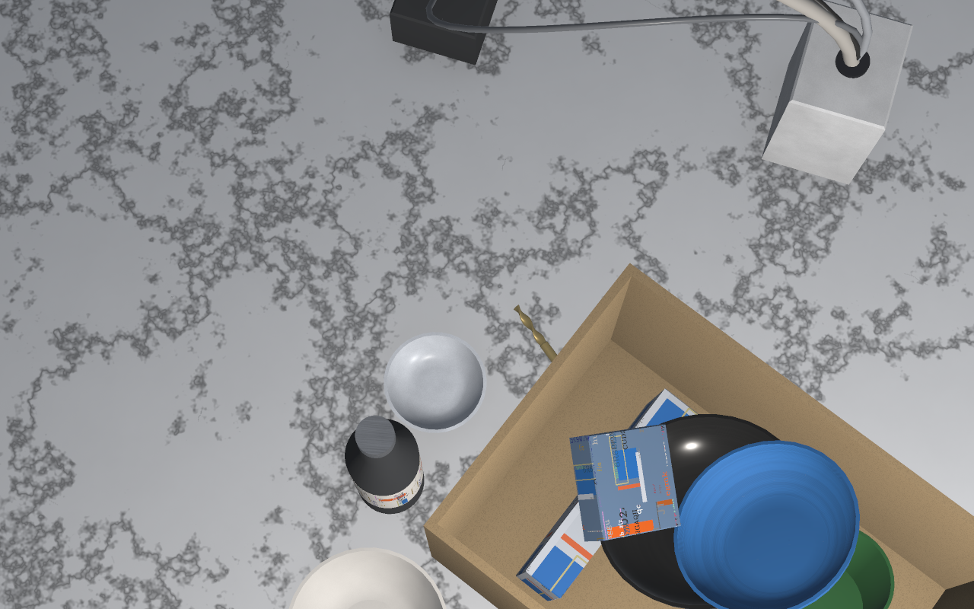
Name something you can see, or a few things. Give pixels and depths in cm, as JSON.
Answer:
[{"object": "box", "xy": [625, 483], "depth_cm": 128.3}, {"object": "bowl", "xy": [767, 527], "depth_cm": 131.2}]

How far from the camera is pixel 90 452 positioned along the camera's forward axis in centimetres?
149.4

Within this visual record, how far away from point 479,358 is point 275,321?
191 mm

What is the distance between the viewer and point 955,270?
154.0cm

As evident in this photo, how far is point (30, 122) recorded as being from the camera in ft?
5.158

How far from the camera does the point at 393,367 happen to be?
149.4 cm

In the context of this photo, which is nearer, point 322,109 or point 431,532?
point 431,532

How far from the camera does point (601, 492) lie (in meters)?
1.271

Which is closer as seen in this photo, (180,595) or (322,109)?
(180,595)

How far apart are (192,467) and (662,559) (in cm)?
42.9

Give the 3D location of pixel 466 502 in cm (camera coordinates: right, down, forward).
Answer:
(-1.6, 16.0, 135.0)

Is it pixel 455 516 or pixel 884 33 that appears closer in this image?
pixel 455 516

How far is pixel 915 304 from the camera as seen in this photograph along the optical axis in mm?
1531

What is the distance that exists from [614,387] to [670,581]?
0.729 feet

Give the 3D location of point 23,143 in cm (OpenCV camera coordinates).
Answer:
(-43.3, -15.0, 156.7)

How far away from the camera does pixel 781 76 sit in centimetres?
158.7

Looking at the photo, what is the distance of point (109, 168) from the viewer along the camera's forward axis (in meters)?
1.561

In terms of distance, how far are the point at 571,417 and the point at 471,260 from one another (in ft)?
0.565
